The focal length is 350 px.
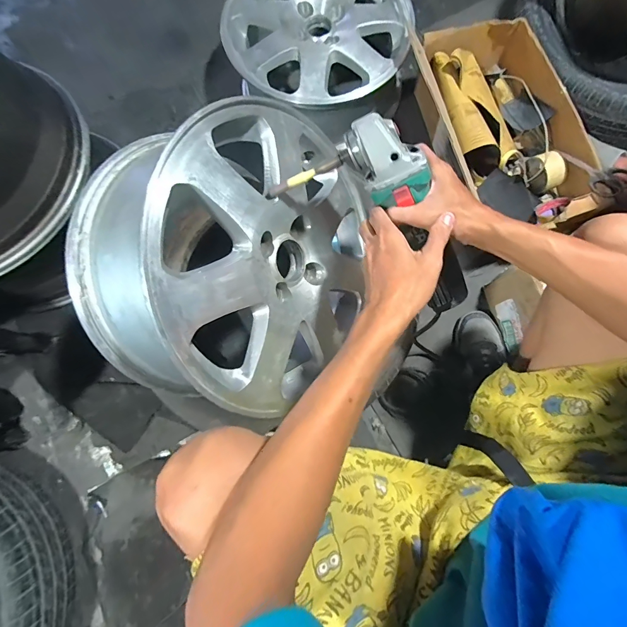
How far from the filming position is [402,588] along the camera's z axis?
1.171ft

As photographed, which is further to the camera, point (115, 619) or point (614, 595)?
point (115, 619)

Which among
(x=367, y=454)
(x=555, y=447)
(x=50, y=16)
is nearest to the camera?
(x=555, y=447)

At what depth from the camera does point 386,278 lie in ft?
1.11

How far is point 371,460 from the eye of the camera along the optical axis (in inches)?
19.09

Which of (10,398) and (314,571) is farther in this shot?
(10,398)

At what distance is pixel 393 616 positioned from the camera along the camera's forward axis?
13.46 inches

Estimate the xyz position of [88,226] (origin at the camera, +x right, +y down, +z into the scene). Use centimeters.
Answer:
(-26.4, -10.6, 43.6)

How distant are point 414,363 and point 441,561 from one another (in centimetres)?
46.2

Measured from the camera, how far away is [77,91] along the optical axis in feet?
3.33

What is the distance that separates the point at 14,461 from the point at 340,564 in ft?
2.58

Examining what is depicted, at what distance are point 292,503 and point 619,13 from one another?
1.14 meters

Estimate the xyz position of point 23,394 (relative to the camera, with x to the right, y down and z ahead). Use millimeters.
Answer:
(-609, 167, 825)

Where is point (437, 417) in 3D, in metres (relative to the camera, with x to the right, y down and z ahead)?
(0.255, 0.206, 0.712)

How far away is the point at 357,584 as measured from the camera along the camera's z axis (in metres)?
0.33

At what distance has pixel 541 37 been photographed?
0.71 meters

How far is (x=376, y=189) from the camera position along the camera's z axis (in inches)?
15.20

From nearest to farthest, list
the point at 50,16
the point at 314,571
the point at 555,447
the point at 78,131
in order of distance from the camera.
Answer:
1. the point at 314,571
2. the point at 555,447
3. the point at 78,131
4. the point at 50,16

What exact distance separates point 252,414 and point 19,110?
0.61 m

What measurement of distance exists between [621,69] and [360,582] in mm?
1168

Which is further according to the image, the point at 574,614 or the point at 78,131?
the point at 78,131

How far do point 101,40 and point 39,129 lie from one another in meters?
0.66

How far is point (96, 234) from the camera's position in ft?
1.40
